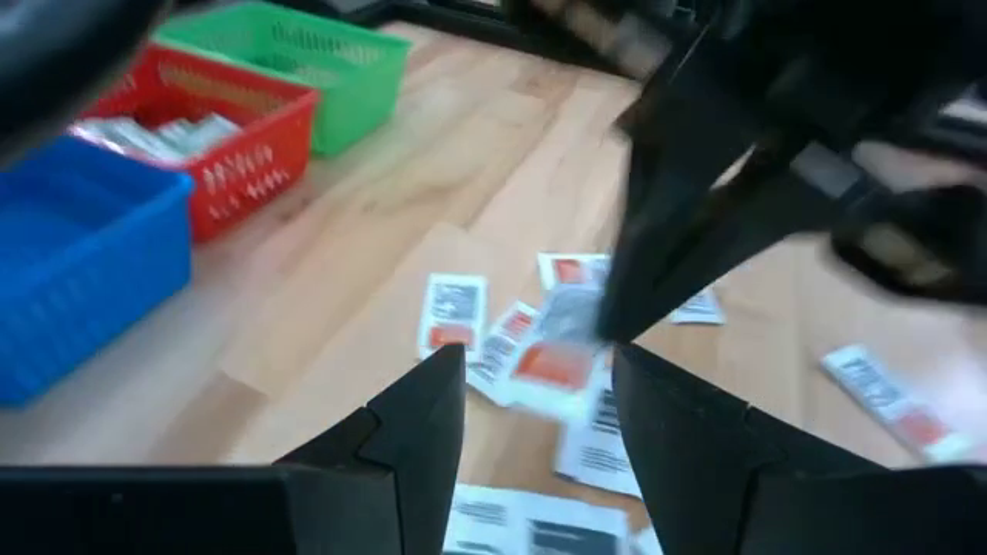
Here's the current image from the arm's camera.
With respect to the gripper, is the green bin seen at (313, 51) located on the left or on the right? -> left
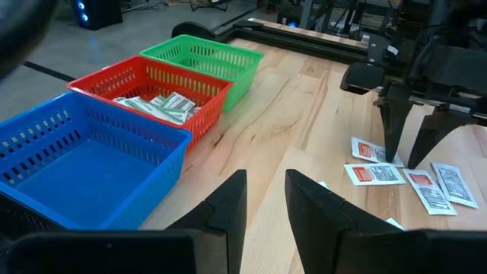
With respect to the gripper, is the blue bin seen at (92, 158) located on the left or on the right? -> left
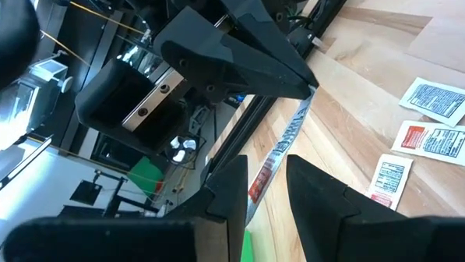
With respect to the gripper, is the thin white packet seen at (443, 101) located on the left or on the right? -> right
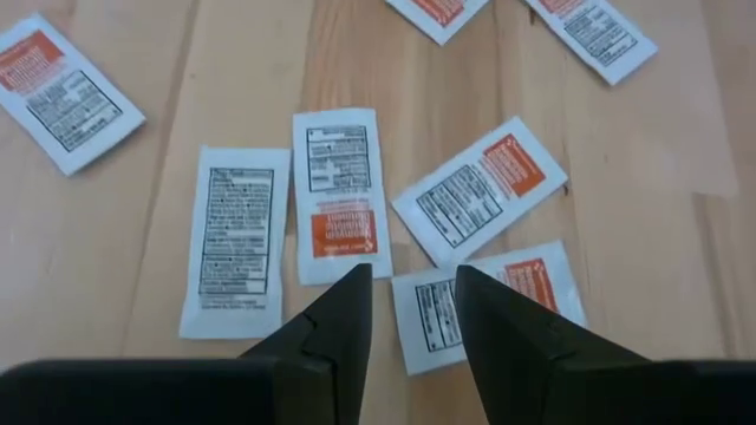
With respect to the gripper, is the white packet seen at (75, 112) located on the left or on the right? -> left
